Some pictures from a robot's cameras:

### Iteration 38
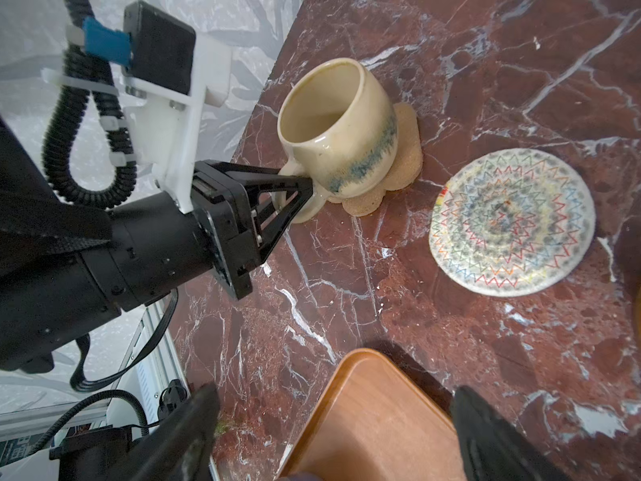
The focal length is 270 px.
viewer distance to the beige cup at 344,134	20 centimetres
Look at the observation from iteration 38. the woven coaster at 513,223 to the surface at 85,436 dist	48 centimetres

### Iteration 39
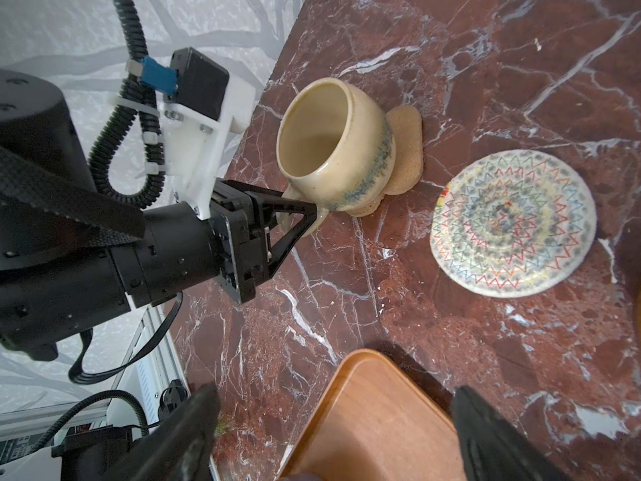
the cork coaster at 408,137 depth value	27 centimetres
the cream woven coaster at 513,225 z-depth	19 centimetres

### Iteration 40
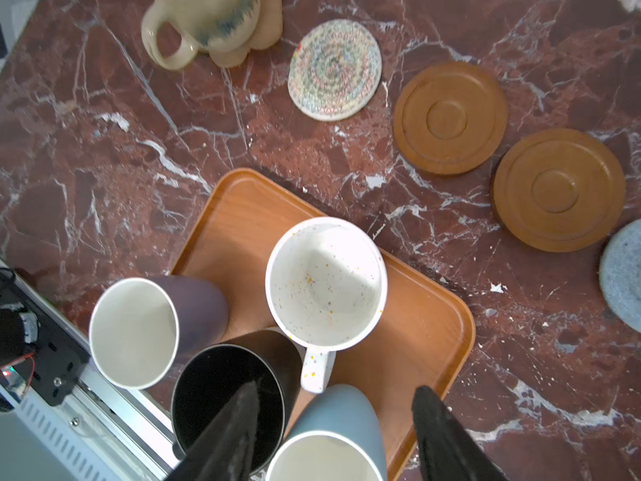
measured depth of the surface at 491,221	26 centimetres
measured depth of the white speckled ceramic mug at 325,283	28 centimetres
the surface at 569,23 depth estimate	26 centimetres
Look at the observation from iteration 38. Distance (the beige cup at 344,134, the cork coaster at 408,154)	9 centimetres
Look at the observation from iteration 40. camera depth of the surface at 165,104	35 centimetres
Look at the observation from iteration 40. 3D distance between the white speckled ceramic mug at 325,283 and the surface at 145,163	27 centimetres
